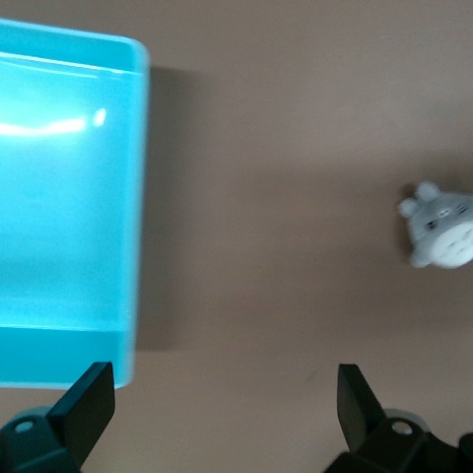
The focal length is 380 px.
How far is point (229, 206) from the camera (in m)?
0.450
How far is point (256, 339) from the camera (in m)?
0.499
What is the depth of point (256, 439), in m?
0.540
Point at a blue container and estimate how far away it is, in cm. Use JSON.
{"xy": [39, 113], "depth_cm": 39.5}
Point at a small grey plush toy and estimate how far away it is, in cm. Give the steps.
Position in the image: (453, 226)
Endpoints: (448, 267), (451, 193)
Span in pixels = √((451 − 448)² + (267 − 193)²) = 74 px
Real span ≈ 8.7 cm
Depth = focal length × real span / span in pixels = 380 × 8.7 / 74 = 44.7 cm
